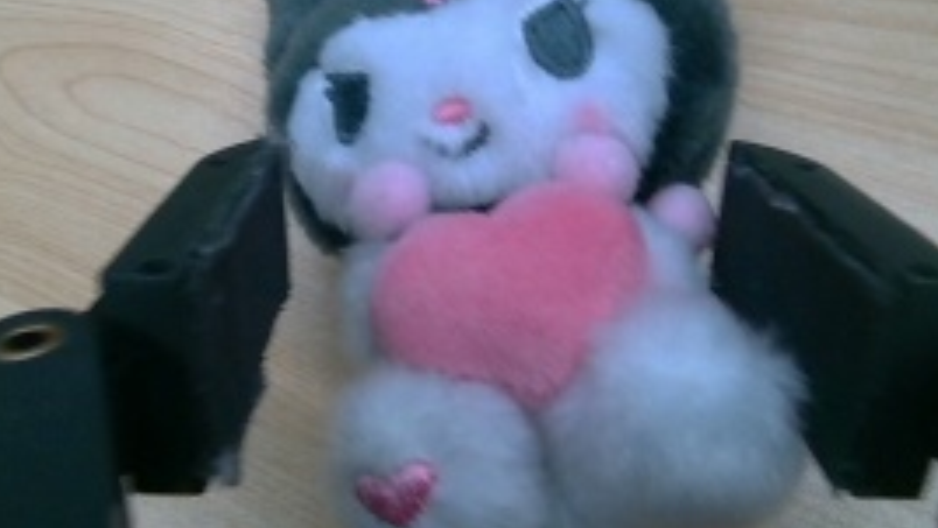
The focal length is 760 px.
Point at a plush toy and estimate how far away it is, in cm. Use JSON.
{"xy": [498, 50], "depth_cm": 10.0}
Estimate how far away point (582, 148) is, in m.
0.094
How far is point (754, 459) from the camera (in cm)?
6.9
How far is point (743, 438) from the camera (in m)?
0.069
